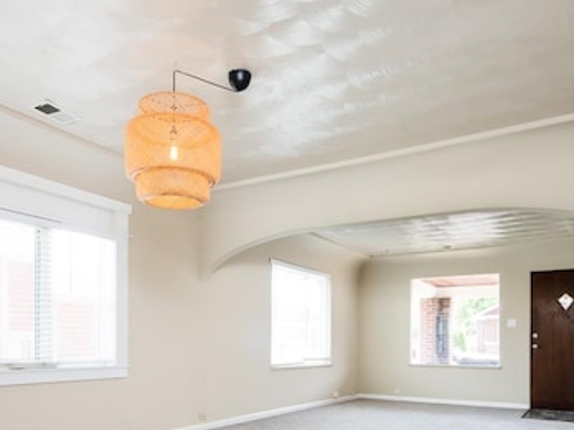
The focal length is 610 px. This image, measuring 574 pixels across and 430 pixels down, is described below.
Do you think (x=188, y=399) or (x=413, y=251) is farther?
(x=413, y=251)

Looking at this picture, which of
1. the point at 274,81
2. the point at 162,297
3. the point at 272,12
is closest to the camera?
the point at 272,12

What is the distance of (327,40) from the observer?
11.7ft

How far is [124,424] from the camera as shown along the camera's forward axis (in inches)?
225

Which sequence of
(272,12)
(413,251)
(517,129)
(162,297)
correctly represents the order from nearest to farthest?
(272,12)
(517,129)
(162,297)
(413,251)

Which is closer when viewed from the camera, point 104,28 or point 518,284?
point 104,28

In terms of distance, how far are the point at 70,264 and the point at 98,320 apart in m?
0.63

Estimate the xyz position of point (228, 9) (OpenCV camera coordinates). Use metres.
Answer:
(-0.31, -1.09, 3.22)

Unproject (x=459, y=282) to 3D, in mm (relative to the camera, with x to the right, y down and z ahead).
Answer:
(2975, 1171, 10737)

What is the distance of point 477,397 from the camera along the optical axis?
9753mm

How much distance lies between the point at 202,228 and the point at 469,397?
5510 mm

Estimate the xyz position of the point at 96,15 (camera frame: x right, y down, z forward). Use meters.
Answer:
(-1.04, -1.09, 3.30)

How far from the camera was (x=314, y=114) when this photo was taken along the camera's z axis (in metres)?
4.73

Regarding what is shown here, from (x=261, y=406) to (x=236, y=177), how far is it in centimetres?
310

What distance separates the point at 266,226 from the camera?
658cm

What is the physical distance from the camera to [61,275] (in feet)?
17.4

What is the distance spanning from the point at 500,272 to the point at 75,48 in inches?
314

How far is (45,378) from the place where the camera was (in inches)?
195

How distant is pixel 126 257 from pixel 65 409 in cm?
148

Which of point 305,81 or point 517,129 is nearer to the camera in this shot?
point 305,81

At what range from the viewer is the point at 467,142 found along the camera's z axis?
17.6 ft

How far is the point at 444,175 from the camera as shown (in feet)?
18.1

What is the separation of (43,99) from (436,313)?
313 inches
